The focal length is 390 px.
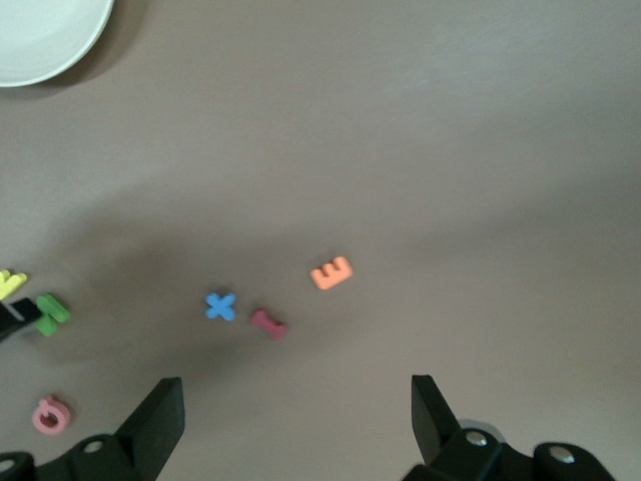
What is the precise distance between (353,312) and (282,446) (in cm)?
16.1

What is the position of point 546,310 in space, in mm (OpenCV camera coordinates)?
(207, 63, 355)

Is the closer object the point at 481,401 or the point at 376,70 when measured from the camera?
the point at 376,70

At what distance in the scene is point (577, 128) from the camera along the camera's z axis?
322 millimetres

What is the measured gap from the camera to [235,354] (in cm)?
37.0

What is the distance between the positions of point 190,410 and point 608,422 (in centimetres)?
41.3

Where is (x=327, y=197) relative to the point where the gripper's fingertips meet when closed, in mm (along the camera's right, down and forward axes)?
(15, -98, 174)

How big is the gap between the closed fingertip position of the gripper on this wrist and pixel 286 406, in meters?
0.241

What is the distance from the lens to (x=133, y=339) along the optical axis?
369 mm

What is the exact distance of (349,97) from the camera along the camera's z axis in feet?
1.052

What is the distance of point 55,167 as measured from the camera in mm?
337

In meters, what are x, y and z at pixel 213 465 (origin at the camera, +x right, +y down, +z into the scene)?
(-0.112, 0.231, 0.397)

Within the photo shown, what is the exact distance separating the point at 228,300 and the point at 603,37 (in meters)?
0.380

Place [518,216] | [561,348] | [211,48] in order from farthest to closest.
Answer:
[561,348] → [518,216] → [211,48]

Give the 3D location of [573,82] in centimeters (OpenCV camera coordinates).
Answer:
(20.6, -13.1, 31.5)

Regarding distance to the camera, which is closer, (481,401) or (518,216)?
(518,216)

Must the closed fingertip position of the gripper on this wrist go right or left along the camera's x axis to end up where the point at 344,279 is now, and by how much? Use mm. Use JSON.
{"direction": "right", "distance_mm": 30}

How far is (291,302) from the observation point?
359 millimetres

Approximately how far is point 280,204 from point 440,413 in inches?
9.82

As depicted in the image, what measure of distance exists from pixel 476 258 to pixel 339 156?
15.2 cm

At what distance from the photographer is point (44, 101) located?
32.6cm

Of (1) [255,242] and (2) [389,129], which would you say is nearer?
(2) [389,129]

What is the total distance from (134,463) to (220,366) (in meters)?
0.271

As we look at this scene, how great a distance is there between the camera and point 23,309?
34.6 centimetres

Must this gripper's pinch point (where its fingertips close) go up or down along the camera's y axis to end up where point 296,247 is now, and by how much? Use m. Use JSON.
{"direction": "up", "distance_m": 0.055}

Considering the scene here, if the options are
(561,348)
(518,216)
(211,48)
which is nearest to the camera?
(211,48)

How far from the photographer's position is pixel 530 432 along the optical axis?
15.04 inches
